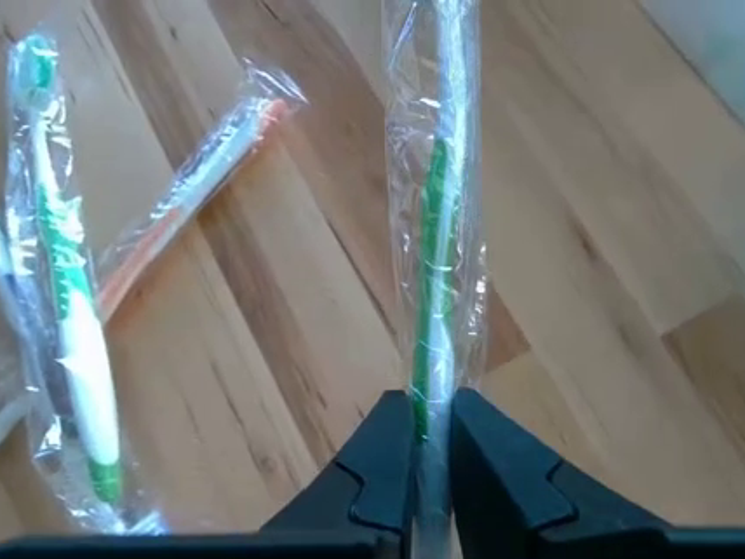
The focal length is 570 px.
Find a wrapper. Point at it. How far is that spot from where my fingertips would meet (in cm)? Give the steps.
Where the fingertips would meet: pixel (436, 408), depth ≈ 10.9 cm
Wrapper: pixel (272, 98), depth ≈ 23.0 cm
Ahead = object depth - fingertip depth = 23.0 - 10.9 = 12.1 cm
Right of the fingertips ≈ -5.5 cm
Down from the fingertips ≈ -10.6 cm
Total distance = √(ahead² + right² + down²) = √(12.1² + (-5.5)² + (-10.6)²) = 17.0 cm
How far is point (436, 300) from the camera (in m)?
0.096
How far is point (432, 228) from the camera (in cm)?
9.9
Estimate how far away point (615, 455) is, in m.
0.193
